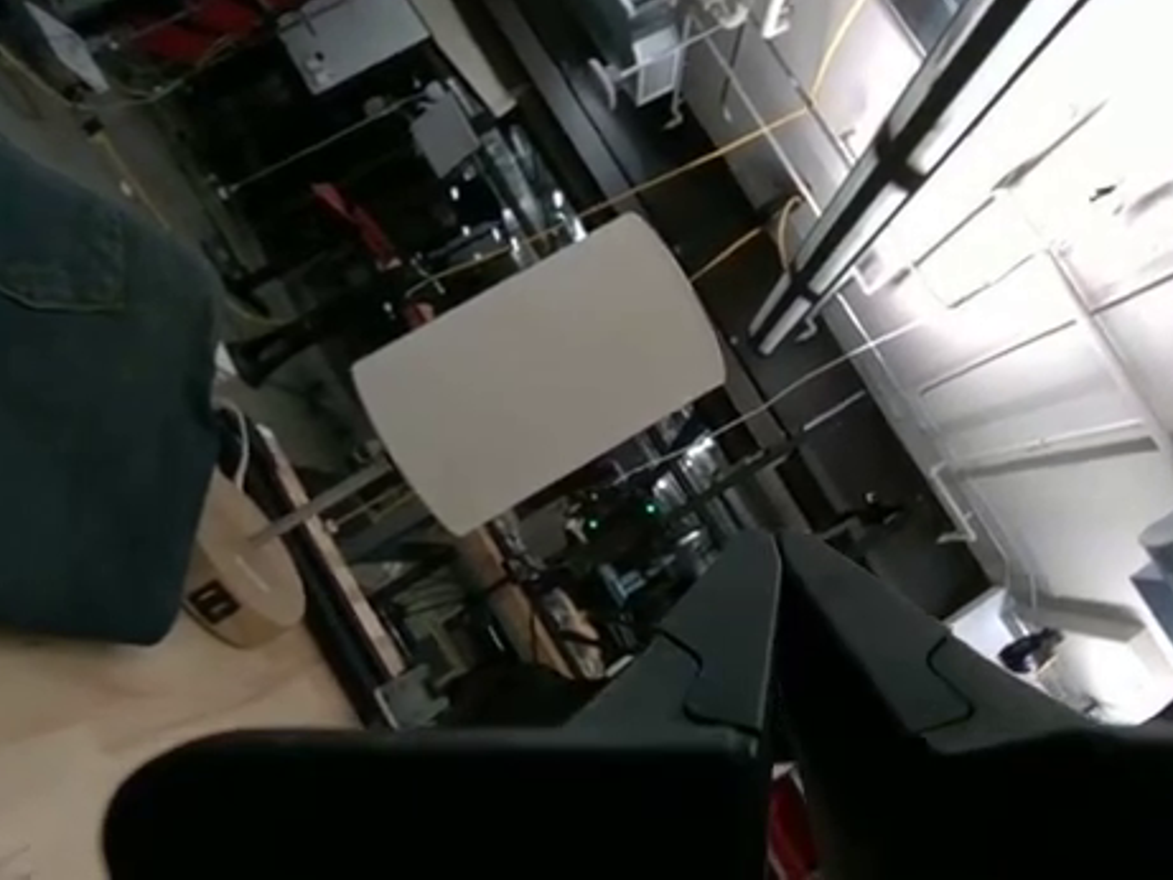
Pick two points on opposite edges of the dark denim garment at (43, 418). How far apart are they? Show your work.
True size ≈ 22.8 cm
Edges: (43, 166), (43, 632)
Size in the image = 632 − 166 = 466 px
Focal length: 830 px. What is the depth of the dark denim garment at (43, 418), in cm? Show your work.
Depth = focal length × true size ÷ size in the image = 830 × 22.8 ÷ 466 = 40.6 cm
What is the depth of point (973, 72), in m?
2.10
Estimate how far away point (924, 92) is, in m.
2.29
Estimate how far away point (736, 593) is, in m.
0.08
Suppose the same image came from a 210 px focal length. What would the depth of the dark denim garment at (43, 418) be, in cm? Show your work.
Depth = focal length × true size ÷ size in the image = 210 × 22.8 ÷ 466 = 10.3 cm
